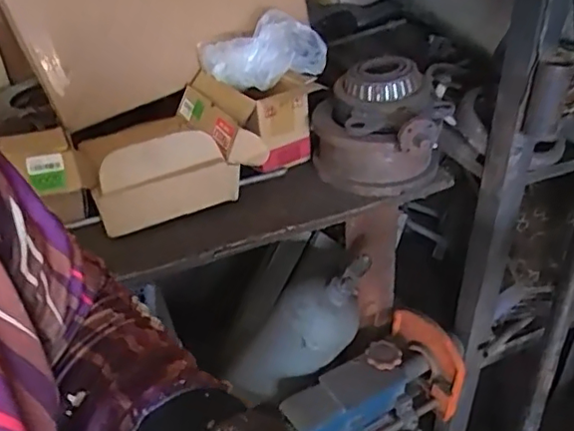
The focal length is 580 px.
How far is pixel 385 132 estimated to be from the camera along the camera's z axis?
36.24 inches

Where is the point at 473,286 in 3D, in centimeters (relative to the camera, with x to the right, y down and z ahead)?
(33.2, 12.7, 101.8)

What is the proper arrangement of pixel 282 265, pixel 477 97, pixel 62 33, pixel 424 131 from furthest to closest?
pixel 282 265 > pixel 62 33 > pixel 477 97 > pixel 424 131

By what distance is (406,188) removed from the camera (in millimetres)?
966

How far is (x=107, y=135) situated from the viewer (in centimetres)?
110.6

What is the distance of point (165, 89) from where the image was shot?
1.149m

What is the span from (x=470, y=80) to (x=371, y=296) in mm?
479

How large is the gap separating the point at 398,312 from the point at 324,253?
7.69 inches

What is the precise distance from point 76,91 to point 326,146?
0.533 metres

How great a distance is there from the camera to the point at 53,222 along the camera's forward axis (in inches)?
12.04

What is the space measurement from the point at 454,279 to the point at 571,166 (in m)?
0.465

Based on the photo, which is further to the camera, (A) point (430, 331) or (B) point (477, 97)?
(A) point (430, 331)

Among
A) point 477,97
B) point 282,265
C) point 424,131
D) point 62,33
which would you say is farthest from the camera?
point 282,265

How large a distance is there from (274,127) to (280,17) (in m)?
0.198

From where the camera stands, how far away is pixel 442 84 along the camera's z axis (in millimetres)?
1075

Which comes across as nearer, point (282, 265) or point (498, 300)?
point (498, 300)

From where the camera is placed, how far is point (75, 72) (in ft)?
3.786

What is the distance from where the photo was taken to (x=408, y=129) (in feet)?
2.799

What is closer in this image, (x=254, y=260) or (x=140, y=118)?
(x=140, y=118)

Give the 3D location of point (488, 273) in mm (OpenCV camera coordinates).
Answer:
(356, 103, 1011)

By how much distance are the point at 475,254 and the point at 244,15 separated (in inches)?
24.23

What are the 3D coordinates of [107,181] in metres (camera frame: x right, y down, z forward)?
(-0.258, -0.049, 0.830)

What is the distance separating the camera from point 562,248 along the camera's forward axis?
1.161 m
